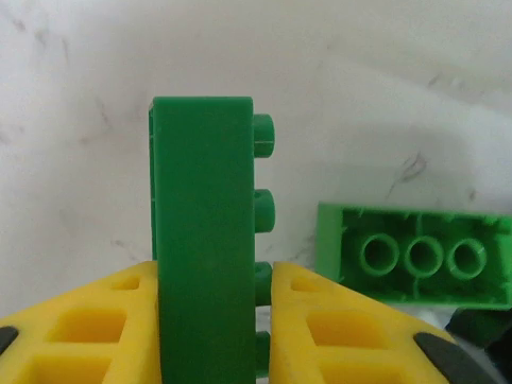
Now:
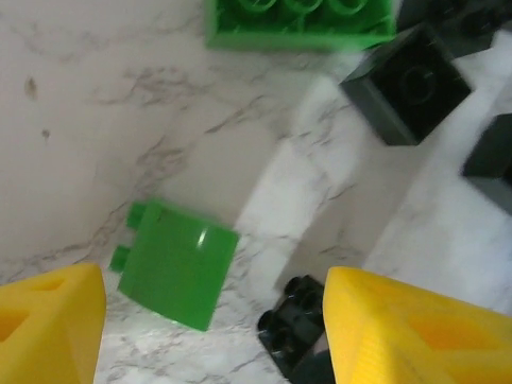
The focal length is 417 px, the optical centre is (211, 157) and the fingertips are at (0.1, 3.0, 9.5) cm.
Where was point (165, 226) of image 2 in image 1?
out of view
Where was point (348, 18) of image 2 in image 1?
[466, 283]
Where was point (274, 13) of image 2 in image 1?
[393, 277]
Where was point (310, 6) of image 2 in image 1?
[429, 271]
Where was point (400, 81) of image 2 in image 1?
out of view
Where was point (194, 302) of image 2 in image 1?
out of view
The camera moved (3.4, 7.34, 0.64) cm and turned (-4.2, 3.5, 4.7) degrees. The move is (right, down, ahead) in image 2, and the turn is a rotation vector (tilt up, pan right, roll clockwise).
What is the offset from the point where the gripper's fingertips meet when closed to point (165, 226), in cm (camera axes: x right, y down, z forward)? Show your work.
Match in image 1: out of view, so can't triangulate
Depth by eye: about 12.9 cm
Right of the camera = (x - centre x) * depth / focal length = (165 - 211) * 12.9 / 417 = -1.4 cm
Down from the camera = (y - centre y) * depth / focal length = (226 - 157) * 12.9 / 417 = 2.1 cm
Offset = (right, down, depth) - fingertips = (-1.4, 2.1, 12.9) - (0.1, 3.0, 9.5) = (-1.5, -0.9, 3.4) cm
Between the fingers? no
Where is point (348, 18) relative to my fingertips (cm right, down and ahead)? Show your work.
Match in image 1: (466, 283)
Lens distortion: small
Without the rotation = (466, 283) rotated by (4.2, -3.5, -4.7) degrees = (436, 228)
Disparity in y = 228 - 18 = 210 px
Pixels from centre = 228 - 157 = 71 px
Depth = (focal length * move down - pixels from centre * move ahead) / disparity = (417 * 7.34 - 71 * 0.64) / 210 = (3060.78 - 45.44) / 210 = 3015.34 / 210 = 14.4 cm
Right of the camera = (x - centre x) * depth / focal length = (348 - 211) * 14.4 / 417 = 4.7 cm
Down from the camera = (y - centre y) * depth / focal length = (18 - 157) * 14.4 / 417 = -4.8 cm
Offset = (right, down, depth) - fingertips = (4.7, -4.8, 14.4) - (0.1, 3.0, 9.5) = (4.6, -7.8, 4.9) cm
Between the fingers? no
